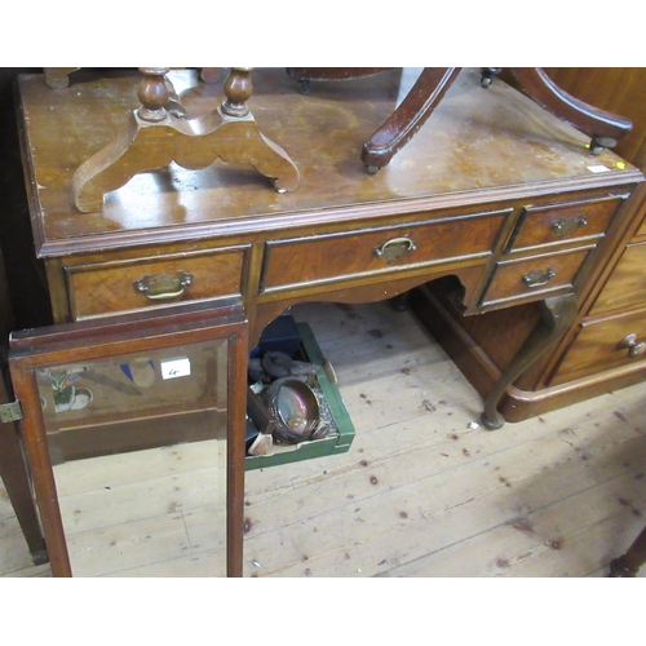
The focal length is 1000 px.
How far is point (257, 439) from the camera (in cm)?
211.5
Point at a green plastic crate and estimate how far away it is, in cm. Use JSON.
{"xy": [336, 410], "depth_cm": 226.3}
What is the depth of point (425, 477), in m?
2.244
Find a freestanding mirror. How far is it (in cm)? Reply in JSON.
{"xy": [136, 442], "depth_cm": 176.1}
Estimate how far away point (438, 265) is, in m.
1.810
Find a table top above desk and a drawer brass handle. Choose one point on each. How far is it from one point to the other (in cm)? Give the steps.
Table top above desk: at (313, 141), depth ≈ 176.5 cm
Drawer brass handle: at (163, 286), depth ≈ 159.0 cm
Difference across the image ≈ 35.4 cm
Depth difference = 176.5 - 159.0 = 17.5 cm
Distance = sqrt(difference across the image^2 + depth difference^2) = sqrt(35.4^2 + 17.5^2) = 39.5 cm
